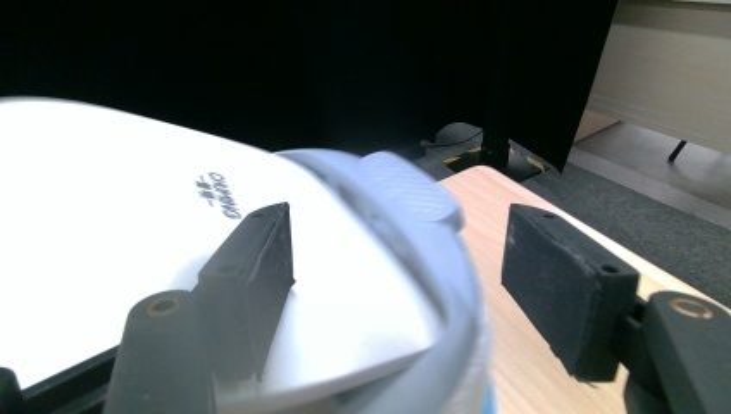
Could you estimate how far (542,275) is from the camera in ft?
0.28

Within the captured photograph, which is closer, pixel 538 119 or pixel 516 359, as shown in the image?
pixel 516 359

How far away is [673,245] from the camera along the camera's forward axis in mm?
1299

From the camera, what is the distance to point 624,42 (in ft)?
4.55

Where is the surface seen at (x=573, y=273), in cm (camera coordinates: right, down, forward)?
(4.1, 1.3, 7.4)

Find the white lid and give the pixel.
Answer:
(130, 233)

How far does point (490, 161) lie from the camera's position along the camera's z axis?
5.543 feet

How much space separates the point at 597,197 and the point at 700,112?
43.3cm

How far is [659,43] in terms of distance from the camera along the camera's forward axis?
1300 mm

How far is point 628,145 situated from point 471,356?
2.12 metres

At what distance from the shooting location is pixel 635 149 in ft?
5.82

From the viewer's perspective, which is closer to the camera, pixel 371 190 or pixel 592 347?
pixel 592 347

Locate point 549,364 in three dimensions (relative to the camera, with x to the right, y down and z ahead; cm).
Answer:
(17.7, 15.2, 35.9)

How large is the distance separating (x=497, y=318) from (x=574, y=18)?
1.10 meters

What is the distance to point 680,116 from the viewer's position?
1.34 metres

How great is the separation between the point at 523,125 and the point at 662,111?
506 mm

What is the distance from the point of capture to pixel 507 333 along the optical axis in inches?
15.36

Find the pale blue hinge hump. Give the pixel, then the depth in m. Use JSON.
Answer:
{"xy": [406, 195], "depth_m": 0.175}

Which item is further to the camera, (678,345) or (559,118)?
(559,118)
